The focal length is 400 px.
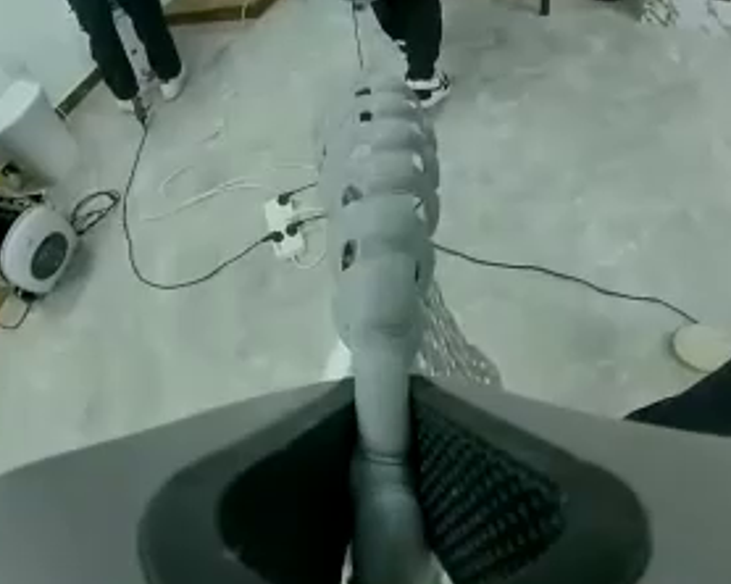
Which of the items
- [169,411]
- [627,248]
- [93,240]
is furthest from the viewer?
[93,240]

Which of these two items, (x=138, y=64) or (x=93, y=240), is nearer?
(x=93, y=240)

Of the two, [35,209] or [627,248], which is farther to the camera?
[35,209]

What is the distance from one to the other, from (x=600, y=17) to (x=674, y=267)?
121.2cm

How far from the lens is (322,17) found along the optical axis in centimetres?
171.9

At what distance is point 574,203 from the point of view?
1006mm

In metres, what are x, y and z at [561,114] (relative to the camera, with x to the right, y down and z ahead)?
(0.657, -0.565, 1.132)

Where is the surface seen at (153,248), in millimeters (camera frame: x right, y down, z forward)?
(-746, -128, 1315)

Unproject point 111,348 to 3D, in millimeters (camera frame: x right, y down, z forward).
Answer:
(-805, 211, 1187)

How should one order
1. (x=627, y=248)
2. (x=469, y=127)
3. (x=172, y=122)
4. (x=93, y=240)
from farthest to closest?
1. (x=172, y=122)
2. (x=93, y=240)
3. (x=469, y=127)
4. (x=627, y=248)

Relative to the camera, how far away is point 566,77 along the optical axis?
118.7 centimetres

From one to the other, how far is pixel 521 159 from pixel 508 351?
0.588 metres

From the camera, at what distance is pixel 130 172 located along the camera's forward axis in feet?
5.060

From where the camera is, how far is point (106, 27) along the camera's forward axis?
1292 mm

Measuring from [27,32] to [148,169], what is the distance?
1367 millimetres

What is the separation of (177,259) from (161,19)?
116.6cm

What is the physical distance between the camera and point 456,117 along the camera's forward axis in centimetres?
123.0

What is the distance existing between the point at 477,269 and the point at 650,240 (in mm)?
478

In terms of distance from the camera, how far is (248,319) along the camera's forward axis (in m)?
1.116

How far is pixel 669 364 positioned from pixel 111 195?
1.989 meters

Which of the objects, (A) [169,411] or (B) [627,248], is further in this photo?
(A) [169,411]

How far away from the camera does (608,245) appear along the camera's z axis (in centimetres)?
93.9

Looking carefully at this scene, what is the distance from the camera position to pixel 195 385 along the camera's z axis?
3.522 feet
